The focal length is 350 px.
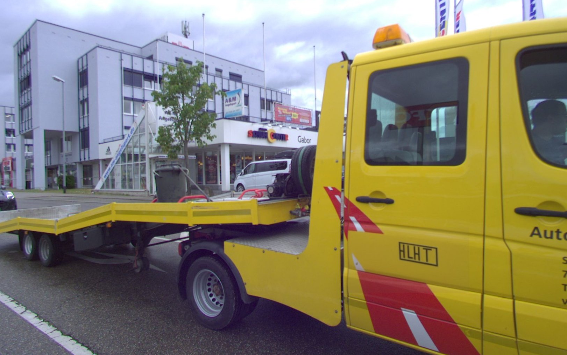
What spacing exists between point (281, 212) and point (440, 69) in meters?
2.01

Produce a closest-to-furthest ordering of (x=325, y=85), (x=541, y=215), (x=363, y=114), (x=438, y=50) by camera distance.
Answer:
1. (x=541, y=215)
2. (x=438, y=50)
3. (x=363, y=114)
4. (x=325, y=85)

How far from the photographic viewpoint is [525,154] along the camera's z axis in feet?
6.37

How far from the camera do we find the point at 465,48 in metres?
2.11

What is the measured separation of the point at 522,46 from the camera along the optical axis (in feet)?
6.46

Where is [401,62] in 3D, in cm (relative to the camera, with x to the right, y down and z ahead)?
(76, -72, 232)

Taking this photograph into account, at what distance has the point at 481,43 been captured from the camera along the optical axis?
209 centimetres

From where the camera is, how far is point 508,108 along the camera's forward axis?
195 cm

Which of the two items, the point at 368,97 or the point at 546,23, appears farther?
the point at 368,97

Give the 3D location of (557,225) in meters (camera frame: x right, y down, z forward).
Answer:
(1.36, 0.23, 1.84)

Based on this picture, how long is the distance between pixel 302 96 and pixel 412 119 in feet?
2.50

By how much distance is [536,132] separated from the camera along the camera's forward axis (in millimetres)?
1866

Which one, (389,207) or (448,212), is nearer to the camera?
(448,212)

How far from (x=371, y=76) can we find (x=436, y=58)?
0.41m

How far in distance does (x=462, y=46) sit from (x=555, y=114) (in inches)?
24.1

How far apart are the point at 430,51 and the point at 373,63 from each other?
359mm

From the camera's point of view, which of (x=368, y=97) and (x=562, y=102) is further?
(x=368, y=97)

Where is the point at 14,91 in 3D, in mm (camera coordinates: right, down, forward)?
(-32259, -10033, 39460)

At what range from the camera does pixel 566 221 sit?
1.81 metres

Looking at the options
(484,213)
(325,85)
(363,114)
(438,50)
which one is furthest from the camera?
(325,85)

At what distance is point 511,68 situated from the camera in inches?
78.9

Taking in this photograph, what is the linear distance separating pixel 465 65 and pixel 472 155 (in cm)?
51

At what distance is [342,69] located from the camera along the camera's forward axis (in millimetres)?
2566
